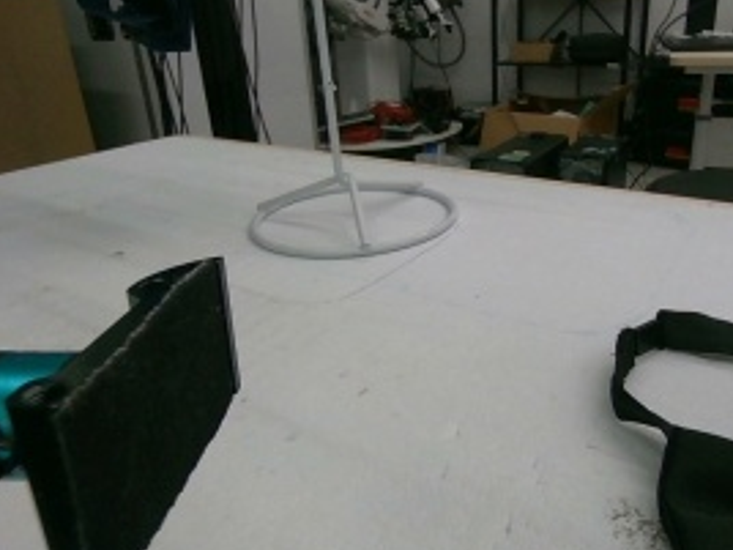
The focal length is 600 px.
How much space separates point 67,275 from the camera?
1.195ft

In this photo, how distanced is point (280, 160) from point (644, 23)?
9.191 ft

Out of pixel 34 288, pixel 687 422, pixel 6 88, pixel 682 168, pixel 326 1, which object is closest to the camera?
pixel 687 422

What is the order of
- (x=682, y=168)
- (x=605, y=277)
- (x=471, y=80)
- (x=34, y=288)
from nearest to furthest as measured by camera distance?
1. (x=605, y=277)
2. (x=34, y=288)
3. (x=682, y=168)
4. (x=471, y=80)

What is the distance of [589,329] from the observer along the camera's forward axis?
0.249 metres

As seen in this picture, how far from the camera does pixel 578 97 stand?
295.0 centimetres

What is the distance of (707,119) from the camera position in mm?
1599

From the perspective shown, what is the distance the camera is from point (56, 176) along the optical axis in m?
0.592

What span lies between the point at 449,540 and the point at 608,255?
0.208m

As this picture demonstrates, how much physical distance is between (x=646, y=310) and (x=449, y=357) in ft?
0.318

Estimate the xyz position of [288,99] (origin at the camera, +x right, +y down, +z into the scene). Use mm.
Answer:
(-334, -769, 2641)

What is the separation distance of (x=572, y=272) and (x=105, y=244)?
29.5cm

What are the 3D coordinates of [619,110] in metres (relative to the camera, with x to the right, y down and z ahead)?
(1.163, -0.756, 2.593)

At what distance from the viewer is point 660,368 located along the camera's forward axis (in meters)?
0.219

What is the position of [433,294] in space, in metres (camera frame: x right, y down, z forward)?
(0.034, 0.010, 0.297)

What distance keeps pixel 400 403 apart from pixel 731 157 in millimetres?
1825

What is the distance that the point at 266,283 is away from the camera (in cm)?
32.8

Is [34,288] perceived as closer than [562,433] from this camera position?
No

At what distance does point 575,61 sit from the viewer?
287.5 centimetres

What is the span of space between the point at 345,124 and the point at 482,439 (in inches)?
118.51

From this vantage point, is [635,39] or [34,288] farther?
[635,39]

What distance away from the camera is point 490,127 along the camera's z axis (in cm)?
273.7

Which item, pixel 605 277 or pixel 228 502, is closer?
pixel 228 502
